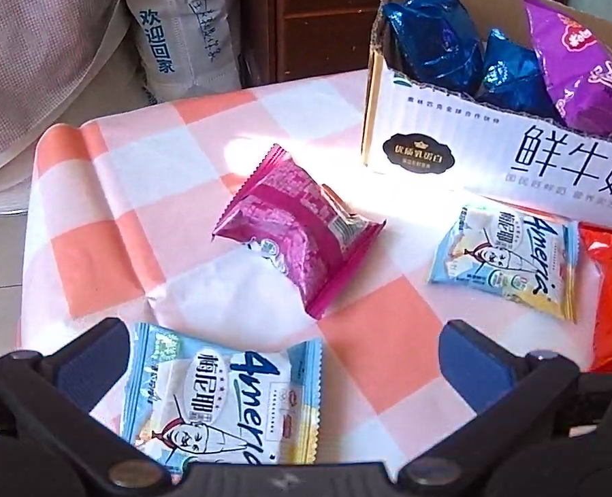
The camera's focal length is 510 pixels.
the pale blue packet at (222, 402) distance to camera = 214mm
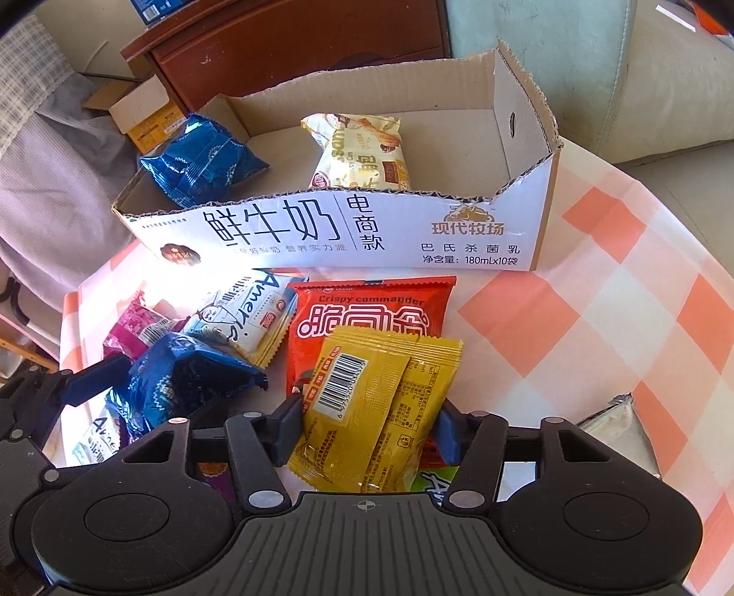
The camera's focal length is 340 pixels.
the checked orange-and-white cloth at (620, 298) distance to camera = 175mm
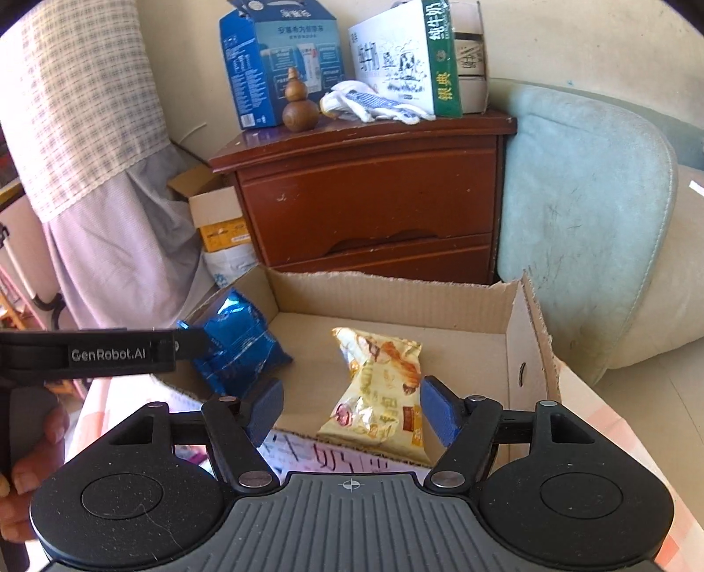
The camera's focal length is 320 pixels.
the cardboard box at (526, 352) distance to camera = 226mm
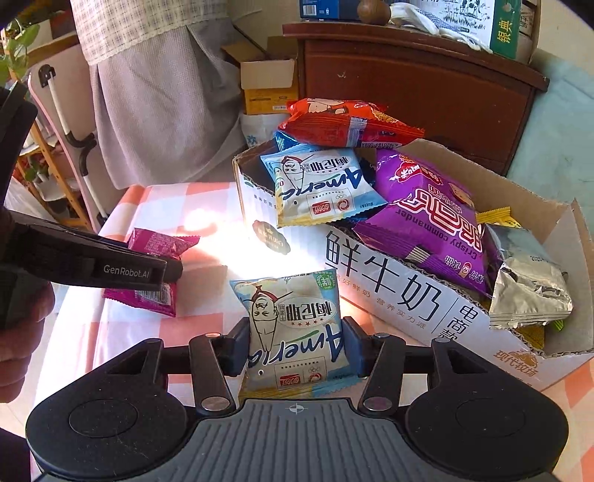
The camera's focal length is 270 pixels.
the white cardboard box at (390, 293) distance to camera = 170mm
